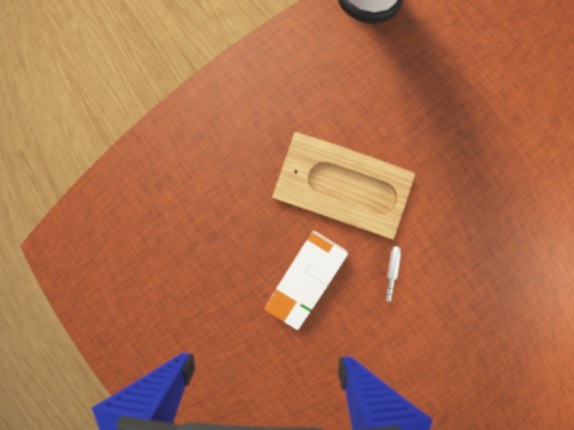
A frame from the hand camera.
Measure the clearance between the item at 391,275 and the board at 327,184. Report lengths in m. About 0.01 m
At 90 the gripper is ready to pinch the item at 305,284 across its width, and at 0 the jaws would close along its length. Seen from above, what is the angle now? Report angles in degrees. About 59°
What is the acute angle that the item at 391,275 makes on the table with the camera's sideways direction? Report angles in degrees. About 83°
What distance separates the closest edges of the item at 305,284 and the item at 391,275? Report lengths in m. About 0.05 m
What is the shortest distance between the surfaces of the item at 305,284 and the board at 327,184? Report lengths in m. About 0.02 m
